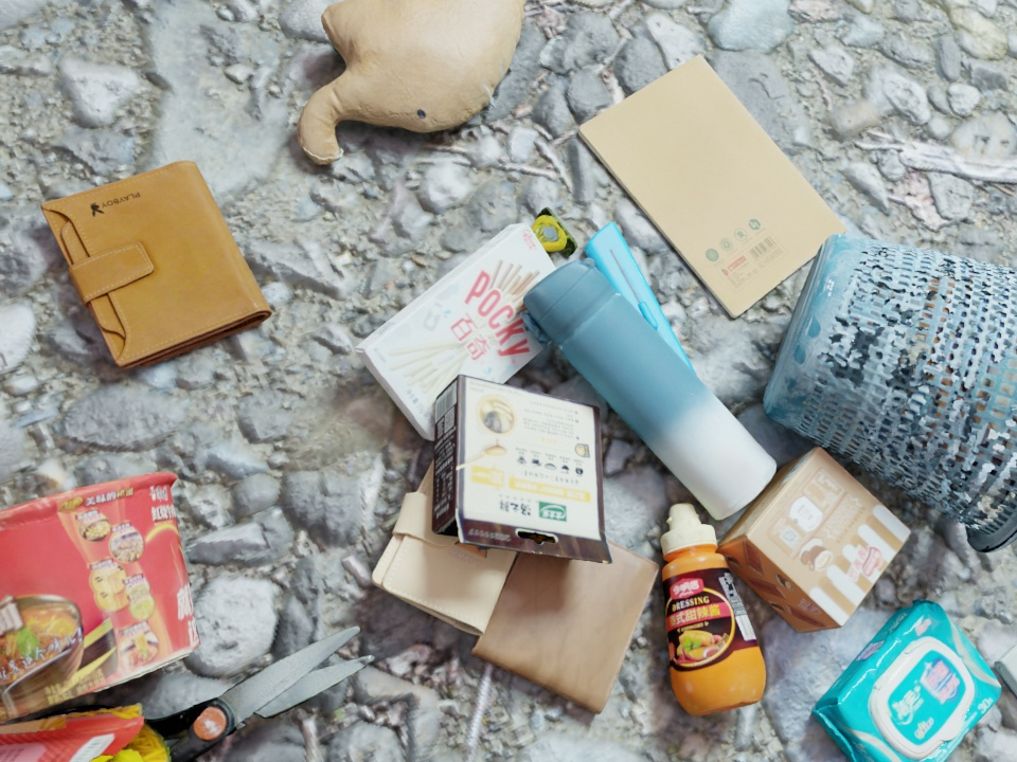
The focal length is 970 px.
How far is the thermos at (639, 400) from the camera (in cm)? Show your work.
Opposite edges: (543, 278), (756, 497)
Actual size across the view ~ 22.5 cm
Size in pixels = sqrt((756 - 543)**2 + (497 - 278)**2) = 305 px
Depth = focal length * actual size / size in pixels = 970 * 22.5 / 305 = 71.6 cm
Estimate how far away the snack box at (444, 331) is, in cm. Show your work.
Opposite edges: (389, 396), (555, 265)
Actual size across the view ~ 15.5 cm
Size in pixels = sqrt((555 - 389)**2 + (396 - 265)**2) = 211 px
Depth = focal length * actual size / size in pixels = 970 * 15.5 / 211 = 71.3 cm
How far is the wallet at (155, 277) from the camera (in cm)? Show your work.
Opposite edges: (121, 179), (193, 347)
Actual size across the view ~ 12.8 cm
Size in pixels = sqrt((193 - 121)**2 + (347 - 179)**2) = 183 px
Depth = focal length * actual size / size in pixels = 970 * 12.8 / 183 = 67.8 cm
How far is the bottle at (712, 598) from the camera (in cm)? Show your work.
Opposite edges: (676, 503), (725, 711)
Actual size across the view ~ 15.4 cm
Size in pixels = sqrt((725 - 676)**2 + (711 - 503)**2) = 214 px
Depth = focal length * actual size / size in pixels = 970 * 15.4 / 214 = 69.8 cm
